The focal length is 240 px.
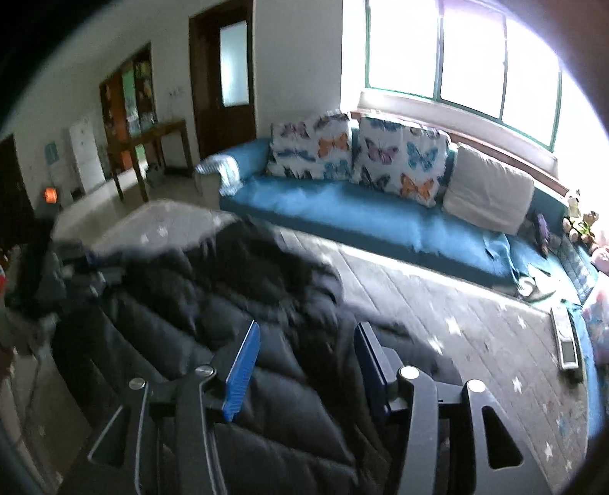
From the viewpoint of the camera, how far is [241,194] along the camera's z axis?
114.1 centimetres

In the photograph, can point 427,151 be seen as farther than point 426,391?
Yes

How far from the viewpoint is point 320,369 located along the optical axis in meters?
0.194

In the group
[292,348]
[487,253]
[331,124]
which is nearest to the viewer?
[292,348]

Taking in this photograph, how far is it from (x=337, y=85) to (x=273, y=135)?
0.548 meters

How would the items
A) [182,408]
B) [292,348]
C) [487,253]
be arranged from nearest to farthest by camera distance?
[182,408] < [292,348] < [487,253]

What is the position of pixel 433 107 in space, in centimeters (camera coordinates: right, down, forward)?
(100.8, -112.7, 144.1)

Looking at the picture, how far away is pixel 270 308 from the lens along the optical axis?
0.248 metres

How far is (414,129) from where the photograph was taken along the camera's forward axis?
1.071 meters

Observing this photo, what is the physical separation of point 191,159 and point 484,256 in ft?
8.371

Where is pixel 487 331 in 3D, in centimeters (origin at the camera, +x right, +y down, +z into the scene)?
(25.2, 11.1, 23.9)

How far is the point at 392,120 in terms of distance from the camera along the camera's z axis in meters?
1.154

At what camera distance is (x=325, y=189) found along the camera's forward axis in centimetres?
121.9

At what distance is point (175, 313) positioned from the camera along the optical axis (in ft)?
0.763

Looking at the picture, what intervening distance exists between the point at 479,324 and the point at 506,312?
3.00 inches

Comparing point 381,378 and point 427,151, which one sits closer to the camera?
point 381,378

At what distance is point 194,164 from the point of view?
2.177m

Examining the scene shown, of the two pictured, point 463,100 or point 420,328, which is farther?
point 463,100

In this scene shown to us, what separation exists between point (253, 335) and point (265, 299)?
0.158 metres

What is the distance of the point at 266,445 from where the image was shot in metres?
0.136

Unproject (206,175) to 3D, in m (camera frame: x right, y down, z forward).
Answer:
(-0.513, -0.382, 1.132)

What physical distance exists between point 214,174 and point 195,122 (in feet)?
4.231

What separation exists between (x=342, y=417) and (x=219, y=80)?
2530 mm
